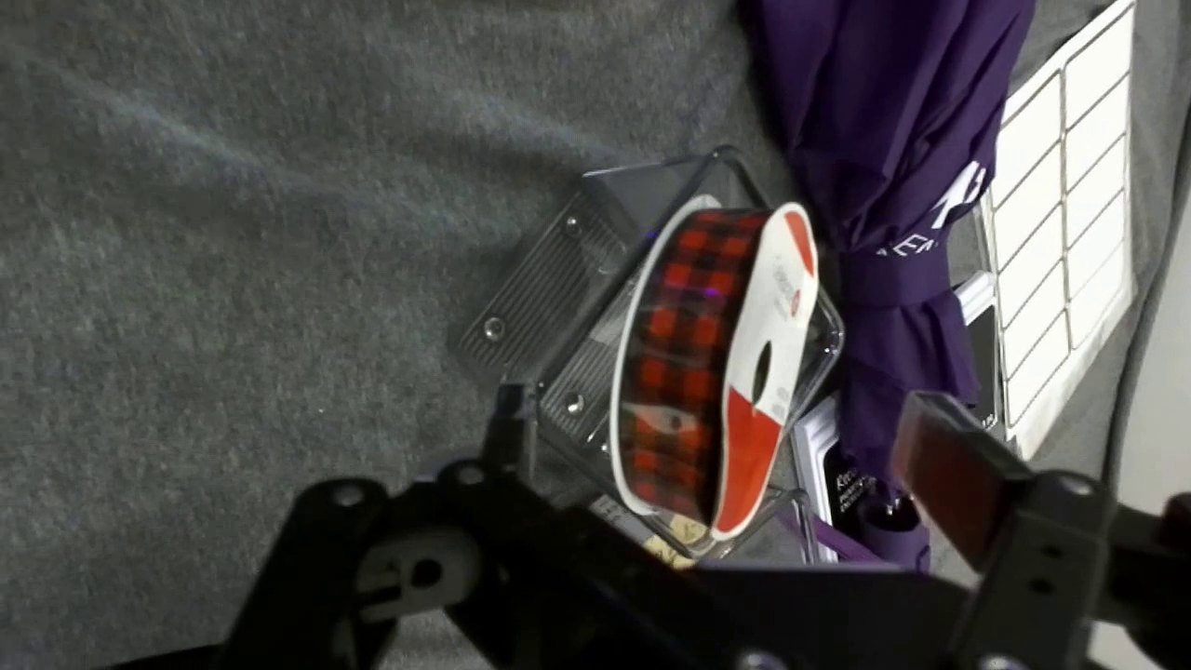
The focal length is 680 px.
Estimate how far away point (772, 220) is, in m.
0.175
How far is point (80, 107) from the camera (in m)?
0.167
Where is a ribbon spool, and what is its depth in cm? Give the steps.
Location: (713, 338)
Edges: (672, 512), (744, 211)
Apparent size = √((744 − 672)² + (512 − 211)²) = 309 px
True size ≈ 8.0 cm
Depth = focal length × true size ÷ apparent size = 680 × 8.0 ÷ 309 = 17.6 cm
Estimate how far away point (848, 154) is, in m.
0.267
